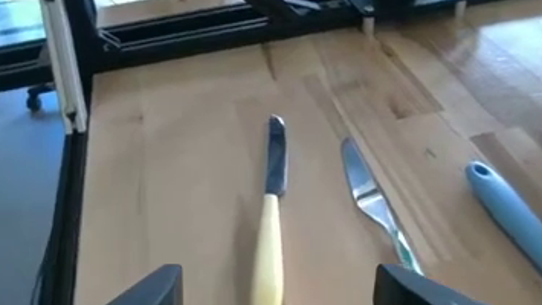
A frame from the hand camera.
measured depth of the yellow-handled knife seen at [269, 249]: 13 inches
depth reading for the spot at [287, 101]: 19 inches
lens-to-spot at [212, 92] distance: 20 inches
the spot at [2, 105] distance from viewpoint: 85 inches
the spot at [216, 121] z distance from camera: 18 inches
